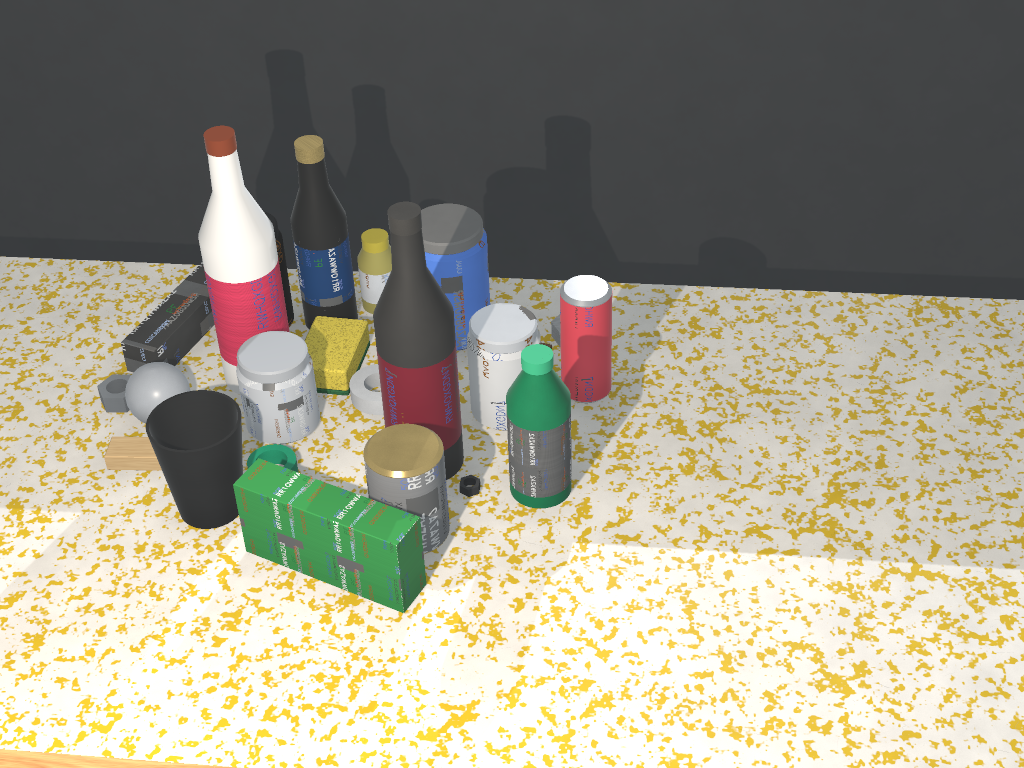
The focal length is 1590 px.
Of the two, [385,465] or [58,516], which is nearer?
[385,465]

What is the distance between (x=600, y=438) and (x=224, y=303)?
409 mm

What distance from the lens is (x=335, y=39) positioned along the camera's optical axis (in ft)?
6.598

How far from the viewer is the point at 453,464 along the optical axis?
1587 millimetres

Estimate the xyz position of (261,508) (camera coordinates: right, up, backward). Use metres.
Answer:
(-0.231, -0.115, -1.467)

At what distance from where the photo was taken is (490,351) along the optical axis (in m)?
1.579

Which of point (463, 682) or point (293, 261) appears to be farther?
point (293, 261)

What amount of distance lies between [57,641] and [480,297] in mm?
570

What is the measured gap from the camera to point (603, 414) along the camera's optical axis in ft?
5.450

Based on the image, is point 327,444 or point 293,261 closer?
point 327,444

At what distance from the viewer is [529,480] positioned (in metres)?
1.534

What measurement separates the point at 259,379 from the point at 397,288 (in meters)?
0.210

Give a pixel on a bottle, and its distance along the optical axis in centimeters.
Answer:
(238, 256), 158.5 centimeters

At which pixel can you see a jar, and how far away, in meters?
(277,387), 1.588 meters

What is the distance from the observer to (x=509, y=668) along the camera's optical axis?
1402mm

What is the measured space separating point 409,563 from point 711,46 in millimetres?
849

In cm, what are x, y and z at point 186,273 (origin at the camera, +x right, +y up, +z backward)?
(-38.5, 13.1, -188.1)

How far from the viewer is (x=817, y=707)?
1.358 meters

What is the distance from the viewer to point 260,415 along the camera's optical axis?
161.2 centimetres
